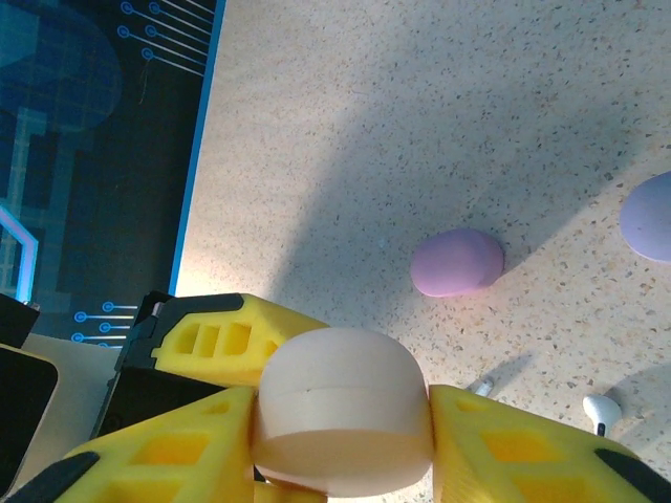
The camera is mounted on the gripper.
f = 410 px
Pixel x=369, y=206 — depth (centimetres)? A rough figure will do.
36 cm
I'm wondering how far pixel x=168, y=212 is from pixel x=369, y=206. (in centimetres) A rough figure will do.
51 cm
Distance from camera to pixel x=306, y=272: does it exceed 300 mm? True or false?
True
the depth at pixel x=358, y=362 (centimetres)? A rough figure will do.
8 cm
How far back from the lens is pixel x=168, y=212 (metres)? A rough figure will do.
0.74 m
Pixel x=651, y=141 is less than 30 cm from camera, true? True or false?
True
